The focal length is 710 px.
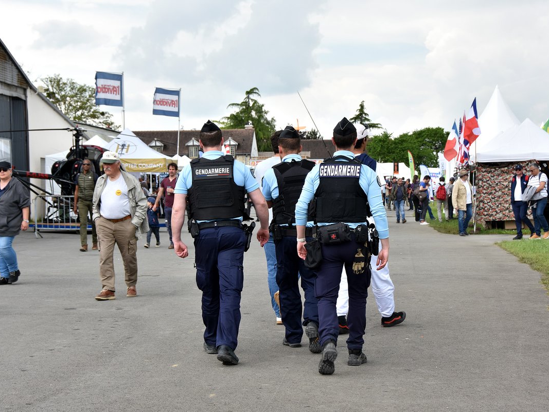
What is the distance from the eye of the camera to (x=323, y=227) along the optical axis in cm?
558

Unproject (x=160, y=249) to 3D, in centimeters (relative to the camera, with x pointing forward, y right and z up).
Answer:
(1740, -277, -106)

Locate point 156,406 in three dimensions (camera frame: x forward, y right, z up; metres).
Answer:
(4.61, -0.76, -1.29)

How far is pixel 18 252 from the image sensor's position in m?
16.6

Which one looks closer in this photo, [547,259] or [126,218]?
[126,218]

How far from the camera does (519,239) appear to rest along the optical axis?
17.6 m

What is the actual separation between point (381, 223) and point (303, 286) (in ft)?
4.16

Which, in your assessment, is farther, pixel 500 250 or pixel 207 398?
pixel 500 250

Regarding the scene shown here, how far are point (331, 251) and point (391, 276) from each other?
6.04 metres

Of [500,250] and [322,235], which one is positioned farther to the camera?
[500,250]

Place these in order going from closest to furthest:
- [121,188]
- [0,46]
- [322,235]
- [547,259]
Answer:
[322,235] < [121,188] < [547,259] < [0,46]

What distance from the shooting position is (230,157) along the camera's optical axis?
6.05 m

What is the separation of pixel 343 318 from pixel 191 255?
375 inches

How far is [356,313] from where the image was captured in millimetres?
5696

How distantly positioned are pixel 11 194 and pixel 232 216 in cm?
640

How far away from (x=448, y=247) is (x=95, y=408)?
12.9 m

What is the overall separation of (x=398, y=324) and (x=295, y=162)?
7.05ft

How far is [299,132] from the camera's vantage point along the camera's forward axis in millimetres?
7571

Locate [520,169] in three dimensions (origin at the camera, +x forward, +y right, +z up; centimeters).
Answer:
(1822, 631, 93)

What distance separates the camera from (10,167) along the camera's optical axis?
38.0ft

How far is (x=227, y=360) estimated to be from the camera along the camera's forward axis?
568 centimetres

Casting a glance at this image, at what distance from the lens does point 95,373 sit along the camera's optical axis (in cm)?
553

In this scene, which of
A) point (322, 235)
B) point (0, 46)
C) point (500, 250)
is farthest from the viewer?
point (0, 46)
